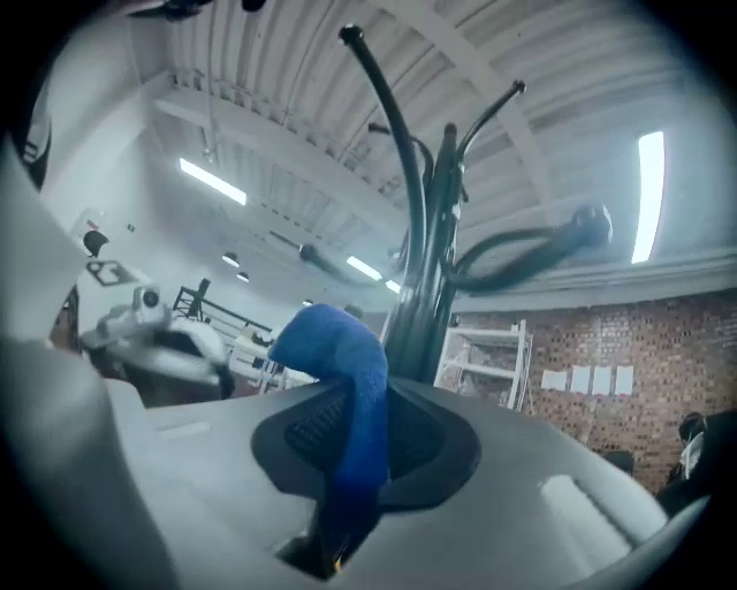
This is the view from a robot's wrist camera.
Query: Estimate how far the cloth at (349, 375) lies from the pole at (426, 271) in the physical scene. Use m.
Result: I'd say 0.101 meters.
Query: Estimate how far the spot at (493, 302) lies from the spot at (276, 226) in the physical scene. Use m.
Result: I'd say 4.346 meters.
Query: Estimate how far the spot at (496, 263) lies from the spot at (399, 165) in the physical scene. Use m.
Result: I'd say 2.027 meters.
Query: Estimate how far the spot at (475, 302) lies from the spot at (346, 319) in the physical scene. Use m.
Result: I'd say 3.236 meters.
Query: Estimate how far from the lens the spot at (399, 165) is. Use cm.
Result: About 156.7 centimeters from the camera.
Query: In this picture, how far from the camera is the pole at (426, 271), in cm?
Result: About 14.3 centimeters from the camera.
